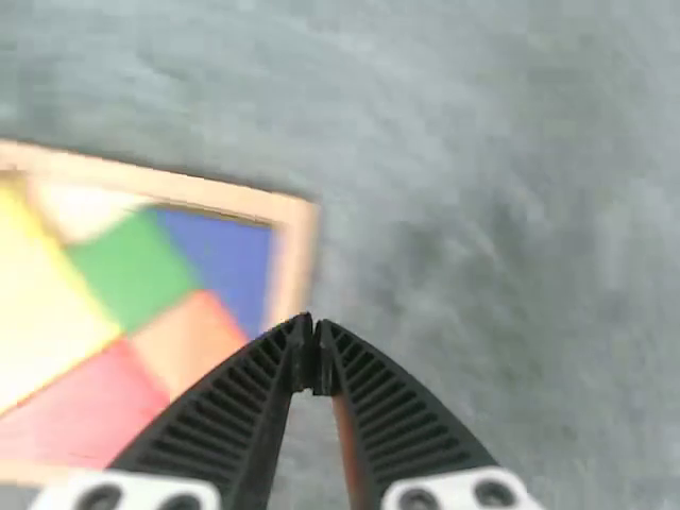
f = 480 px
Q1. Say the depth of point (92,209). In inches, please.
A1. Around 7.1 inches.

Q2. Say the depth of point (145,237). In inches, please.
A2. Around 7.1 inches.

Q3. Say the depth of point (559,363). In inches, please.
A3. Around 8.0 inches.

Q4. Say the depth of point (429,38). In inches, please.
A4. Around 7.7 inches.

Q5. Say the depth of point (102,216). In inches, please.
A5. Around 7.2 inches.

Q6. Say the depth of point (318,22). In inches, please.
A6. Around 7.5 inches.

